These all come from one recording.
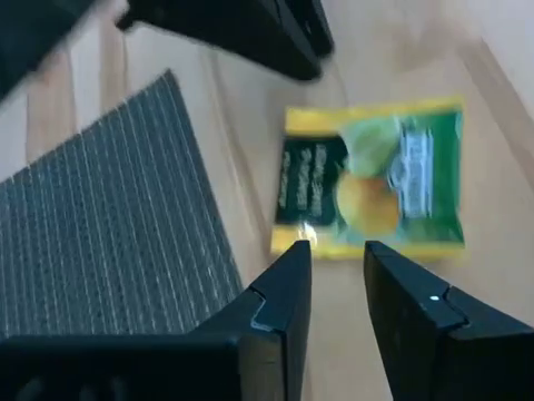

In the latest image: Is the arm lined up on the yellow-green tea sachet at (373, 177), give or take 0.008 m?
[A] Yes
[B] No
B

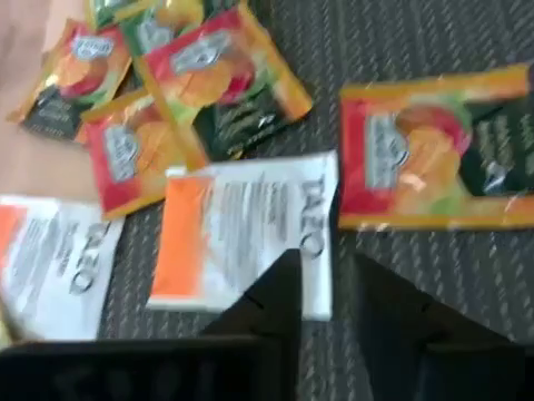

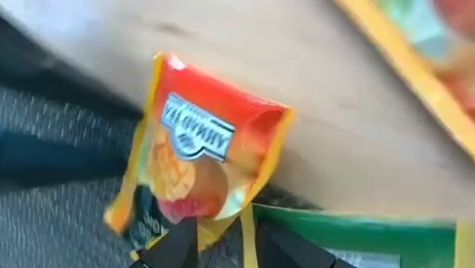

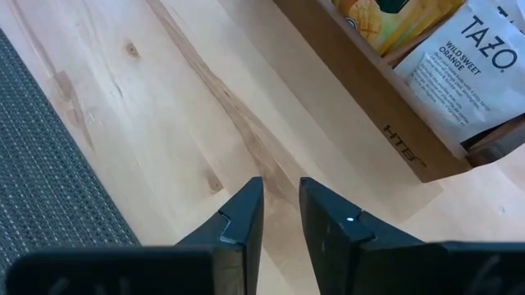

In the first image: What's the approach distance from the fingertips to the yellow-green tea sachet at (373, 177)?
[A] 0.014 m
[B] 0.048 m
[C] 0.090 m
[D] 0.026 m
B

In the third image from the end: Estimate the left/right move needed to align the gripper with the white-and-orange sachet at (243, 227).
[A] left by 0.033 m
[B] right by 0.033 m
A

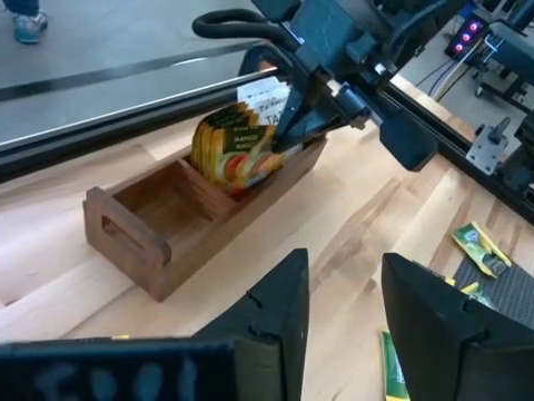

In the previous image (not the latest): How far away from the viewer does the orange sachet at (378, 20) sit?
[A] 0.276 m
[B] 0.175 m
B

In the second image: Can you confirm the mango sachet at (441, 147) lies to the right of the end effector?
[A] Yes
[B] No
A

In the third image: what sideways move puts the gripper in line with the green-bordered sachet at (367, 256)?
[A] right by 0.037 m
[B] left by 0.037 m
A

